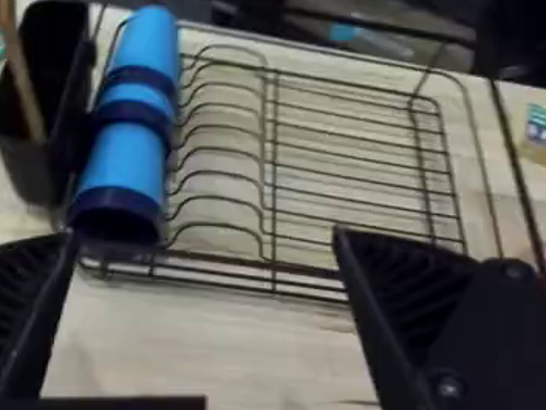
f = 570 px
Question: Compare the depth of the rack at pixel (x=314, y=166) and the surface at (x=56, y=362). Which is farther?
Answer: The more distant is the rack at pixel (x=314, y=166).

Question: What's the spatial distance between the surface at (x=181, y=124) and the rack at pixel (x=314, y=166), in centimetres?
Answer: Around 14.8 centimetres.

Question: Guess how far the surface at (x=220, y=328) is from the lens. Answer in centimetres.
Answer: Its depth is about 49.1 centimetres.

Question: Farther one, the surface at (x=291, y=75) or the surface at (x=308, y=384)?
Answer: The surface at (x=291, y=75) is more distant.

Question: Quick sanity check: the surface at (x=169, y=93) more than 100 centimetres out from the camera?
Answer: nope

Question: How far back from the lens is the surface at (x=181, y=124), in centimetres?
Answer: Its depth is about 59.2 centimetres.

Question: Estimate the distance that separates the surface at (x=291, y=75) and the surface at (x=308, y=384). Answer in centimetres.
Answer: Best guess: 34.4 centimetres.

